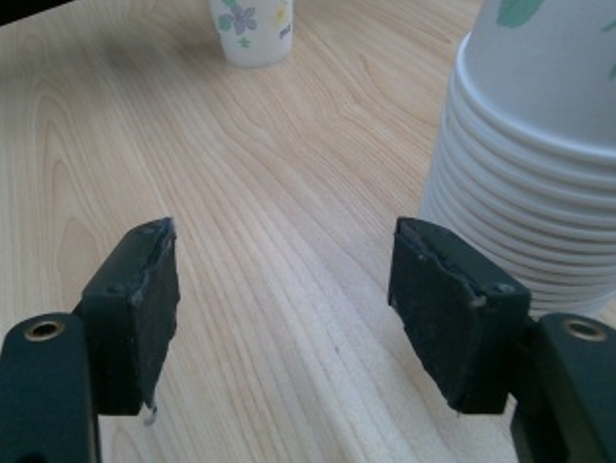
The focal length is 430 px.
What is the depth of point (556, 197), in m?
0.103
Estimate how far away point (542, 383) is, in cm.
6.2
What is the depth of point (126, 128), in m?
0.298
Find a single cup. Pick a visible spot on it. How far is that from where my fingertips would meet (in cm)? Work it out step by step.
Where the fingertips would meet: pixel (284, 252), depth ~ 11.2 cm
Single cup: pixel (252, 28), depth ~ 29.0 cm
Ahead = object depth - fingertip depth = 29.0 - 11.2 = 17.8 cm
Right of the fingertips ~ -0.8 cm
Down from the fingertips ~ -14.2 cm
Straight-line distance = sqrt(ahead**2 + right**2 + down**2) = sqrt(17.8**2 + (-0.8)**2 + (-14.2)**2) = 22.8 cm
